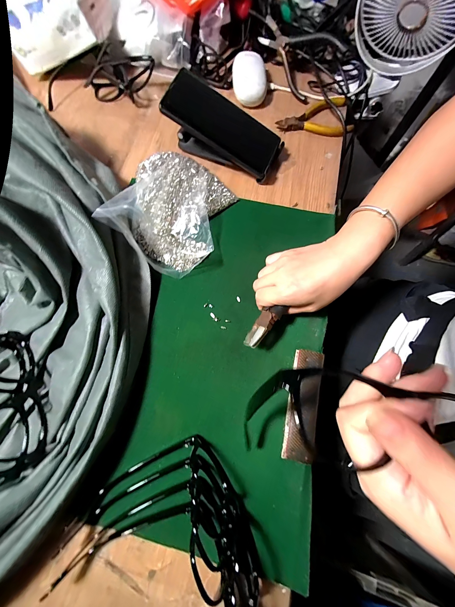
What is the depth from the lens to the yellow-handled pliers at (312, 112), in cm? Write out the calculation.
Edges: (276, 122), (344, 129)
True size parallel to the image plane ≈ 11.2 cm
Size in the image = √((344 − 276)² + (129 − 122)²) = 68 px
Focal length ≈ 230 px
Depth = focal length × true size ÷ size in the image = 230 × 11.2 ÷ 68 = 37.9 cm
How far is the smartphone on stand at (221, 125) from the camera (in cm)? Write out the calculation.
Edges: (167, 88), (272, 165)
True size parallel to the image plane ≈ 18.6 cm
Size in the image = √((272 − 167)² + (165 − 88)²) = 130 px
Depth = focal length × true size ÷ size in the image = 230 × 18.6 ÷ 130 = 32.9 cm
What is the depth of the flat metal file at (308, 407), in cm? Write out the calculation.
Edges: (311, 350), (297, 462)
True size parallel to the image plane ≈ 12.9 cm
Size in the image = √((311 − 297)² + (462 − 350)²) = 113 px
Depth = focal length × true size ÷ size in the image = 230 × 12.9 ÷ 113 = 26.3 cm
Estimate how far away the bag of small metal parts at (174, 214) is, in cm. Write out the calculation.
Edges: (134, 183), (214, 250)
True size parallel to the image plane ≈ 14.4 cm
Size in the image = √((214 − 134)² + (250 − 183)²) = 104 px
Depth = focal length × true size ÷ size in the image = 230 × 14.4 ÷ 104 = 31.8 cm
